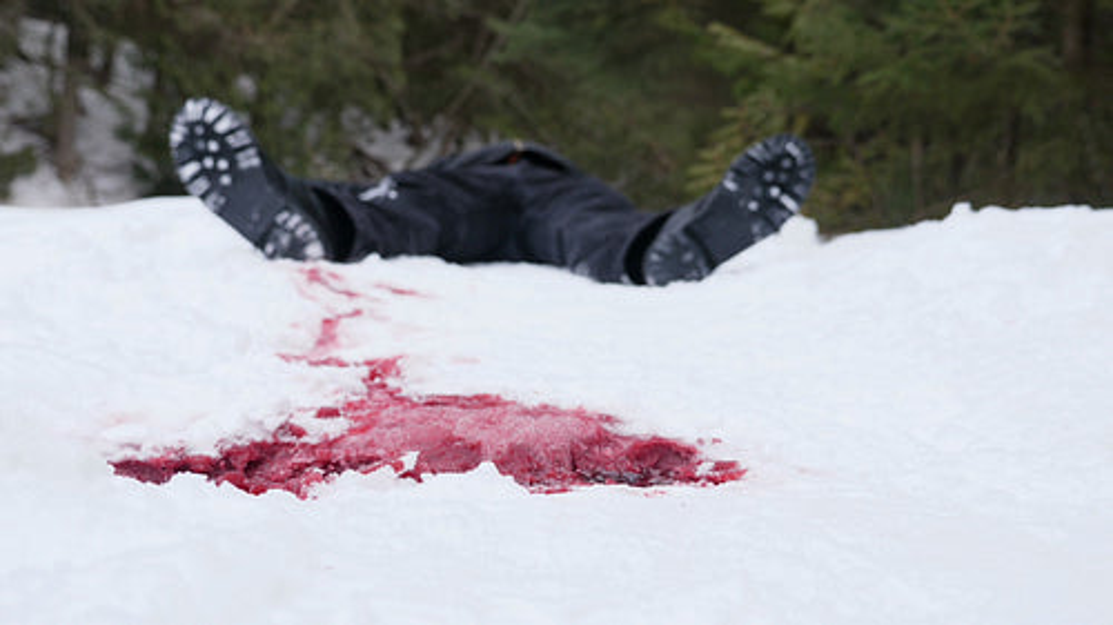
Query: Let me know whether the black boot seen at (252, 187) exceeds 0.19 meters in width. Return a boolean.
Result: False
Query: How long is the black boot seen at (252, 187), as best you can tell?
Result: 0.30 meters.
